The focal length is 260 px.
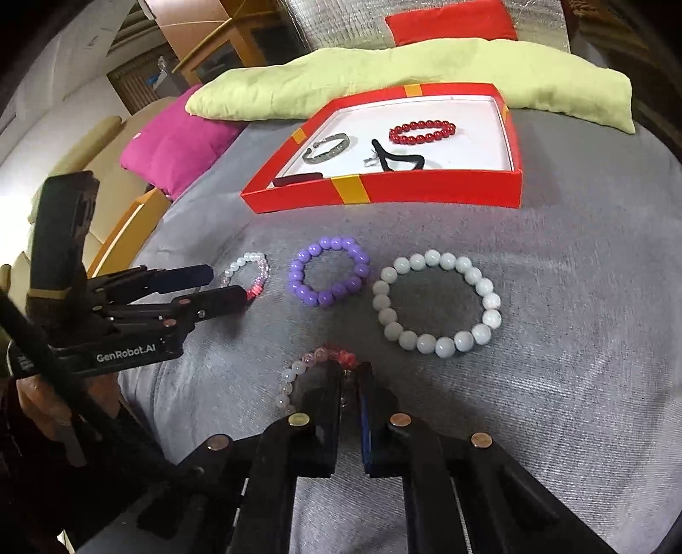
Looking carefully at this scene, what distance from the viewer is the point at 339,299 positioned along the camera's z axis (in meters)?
0.156

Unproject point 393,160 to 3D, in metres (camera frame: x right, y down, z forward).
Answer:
(0.044, -0.129, 0.215)

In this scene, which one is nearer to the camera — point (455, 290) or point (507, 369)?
point (507, 369)

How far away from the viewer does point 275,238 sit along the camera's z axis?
0.221 meters

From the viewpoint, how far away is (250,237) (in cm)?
24.0

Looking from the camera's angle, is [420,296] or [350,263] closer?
[420,296]

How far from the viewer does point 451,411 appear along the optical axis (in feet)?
0.339

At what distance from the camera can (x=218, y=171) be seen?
1.355 ft

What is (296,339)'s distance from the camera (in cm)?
15.4

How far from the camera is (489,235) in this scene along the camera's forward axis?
14.3 centimetres

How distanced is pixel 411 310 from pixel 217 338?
0.471ft

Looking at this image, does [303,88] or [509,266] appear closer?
[509,266]

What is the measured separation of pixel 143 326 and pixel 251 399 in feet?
0.256

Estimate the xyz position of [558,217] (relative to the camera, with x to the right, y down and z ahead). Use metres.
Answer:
(0.148, -0.058, 0.131)

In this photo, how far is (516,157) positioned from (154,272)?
0.287m

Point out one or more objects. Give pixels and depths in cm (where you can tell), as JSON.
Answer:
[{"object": "small pink bead bracelet", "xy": [294, 375]}, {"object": "red box", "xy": [383, 187], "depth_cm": 18.0}, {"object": "purple bracelet", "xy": [298, 283]}]

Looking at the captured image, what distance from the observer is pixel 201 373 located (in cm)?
17.4

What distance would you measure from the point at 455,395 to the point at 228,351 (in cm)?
14.9
